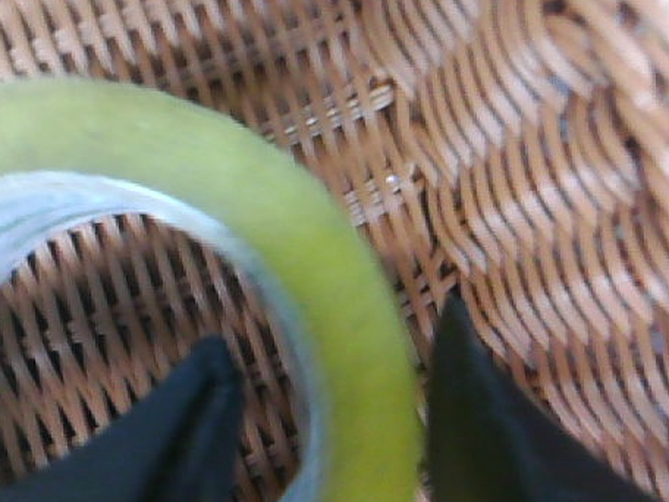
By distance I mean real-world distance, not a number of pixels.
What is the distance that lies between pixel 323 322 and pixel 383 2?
80mm

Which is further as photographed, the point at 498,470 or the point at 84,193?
the point at 84,193

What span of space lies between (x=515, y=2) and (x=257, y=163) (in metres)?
0.054

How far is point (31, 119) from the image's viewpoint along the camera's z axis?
113 millimetres

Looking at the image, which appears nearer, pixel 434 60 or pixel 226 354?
pixel 226 354

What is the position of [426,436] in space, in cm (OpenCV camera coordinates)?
(1.6, 3.2, 12.4)

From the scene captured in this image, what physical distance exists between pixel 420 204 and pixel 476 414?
0.234 feet

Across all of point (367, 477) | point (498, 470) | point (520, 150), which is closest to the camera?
point (498, 470)

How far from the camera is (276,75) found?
16.6 centimetres

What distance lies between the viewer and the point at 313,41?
166mm

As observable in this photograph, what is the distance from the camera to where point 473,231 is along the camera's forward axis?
15.6 cm

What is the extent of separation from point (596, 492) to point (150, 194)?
0.075m

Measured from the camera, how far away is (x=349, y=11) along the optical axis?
0.542ft

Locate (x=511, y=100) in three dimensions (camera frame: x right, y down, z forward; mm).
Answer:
(33, -28, 133)

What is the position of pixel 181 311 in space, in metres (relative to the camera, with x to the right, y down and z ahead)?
(-0.035, 0.014, 0.167)

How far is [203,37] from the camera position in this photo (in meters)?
0.167

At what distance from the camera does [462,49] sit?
0.456 feet

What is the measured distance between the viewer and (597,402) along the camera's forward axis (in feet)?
0.468

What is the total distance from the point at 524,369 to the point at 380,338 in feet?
0.182

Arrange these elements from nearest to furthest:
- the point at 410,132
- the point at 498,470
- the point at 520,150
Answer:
the point at 498,470, the point at 520,150, the point at 410,132

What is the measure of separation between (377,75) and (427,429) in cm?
8.2

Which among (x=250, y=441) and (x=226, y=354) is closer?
(x=226, y=354)

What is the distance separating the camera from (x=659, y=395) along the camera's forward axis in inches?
5.05
